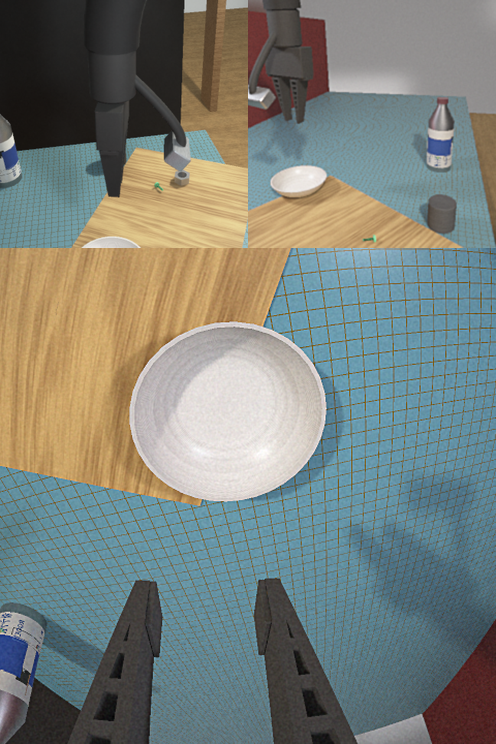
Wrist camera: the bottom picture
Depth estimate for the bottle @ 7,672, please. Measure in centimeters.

29.6 cm

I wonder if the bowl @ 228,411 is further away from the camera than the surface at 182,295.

yep

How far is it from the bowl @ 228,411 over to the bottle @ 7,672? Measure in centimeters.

36.0 cm

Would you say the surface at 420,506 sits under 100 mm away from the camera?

nope

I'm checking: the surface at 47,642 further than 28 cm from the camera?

yep

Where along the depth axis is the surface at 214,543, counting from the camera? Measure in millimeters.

343 mm

